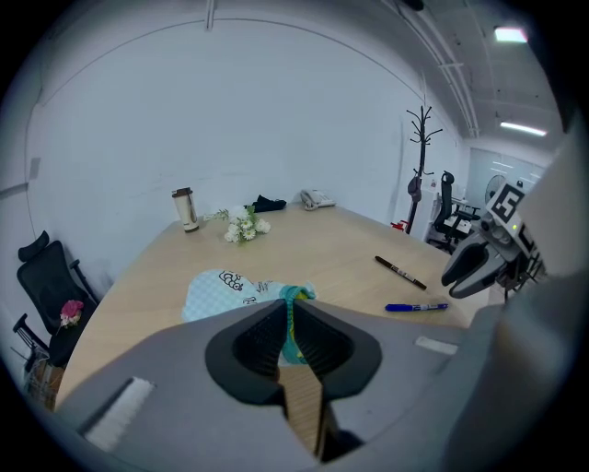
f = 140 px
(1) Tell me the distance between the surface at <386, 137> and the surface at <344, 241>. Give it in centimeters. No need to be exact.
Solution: About 140 cm
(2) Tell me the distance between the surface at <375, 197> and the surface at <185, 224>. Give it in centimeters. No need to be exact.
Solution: About 152 cm
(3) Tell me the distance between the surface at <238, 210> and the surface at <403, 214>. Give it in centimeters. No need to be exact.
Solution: About 197 cm
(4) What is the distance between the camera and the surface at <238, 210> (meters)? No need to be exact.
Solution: About 0.44 m
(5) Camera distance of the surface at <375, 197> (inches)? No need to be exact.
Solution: About 49 in
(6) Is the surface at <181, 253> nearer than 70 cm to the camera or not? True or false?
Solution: True
